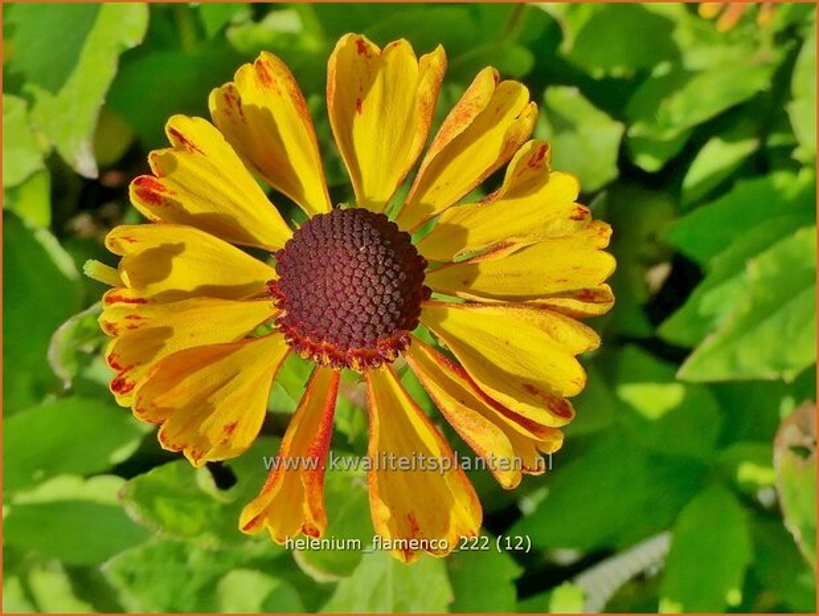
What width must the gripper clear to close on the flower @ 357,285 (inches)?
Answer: 2 inches
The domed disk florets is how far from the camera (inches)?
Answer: 6 inches
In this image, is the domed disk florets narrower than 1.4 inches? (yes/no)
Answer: yes
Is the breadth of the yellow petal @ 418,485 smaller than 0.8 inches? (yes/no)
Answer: yes
